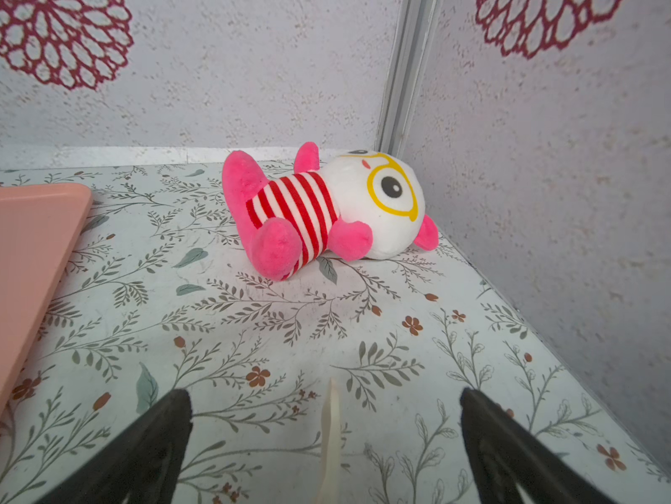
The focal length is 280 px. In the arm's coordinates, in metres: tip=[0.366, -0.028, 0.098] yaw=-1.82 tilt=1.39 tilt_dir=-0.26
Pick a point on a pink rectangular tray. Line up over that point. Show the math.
Pink rectangular tray: pixel (3, 233)
Going straight down, the gripper lands at: (313, 491)
Error right in the picture ~ -0.293 m
Error up in the picture ~ 0.172 m
Picture right, in the arm's axes = (cos(yaw), sin(yaw)) = (cos(-1.82), sin(-1.82)) = (-0.247, -0.969)
Picture up, in the arm's axes = (-sin(yaw), cos(yaw)) = (0.969, -0.247)
Move = error right * picture right + error up * picture up = -0.293 * (-0.247, -0.969) + 0.172 * (0.969, -0.247) = (0.239, 0.241) m
Goal = tip + move = (0.366, -0.028) + (0.239, 0.241) = (0.605, 0.213) m
Distance to move = sqrt(0.239**2 + 0.241**2) = 0.339 m
Lined up already (within 0.02 m)? 0.339 >= 0.02, so no
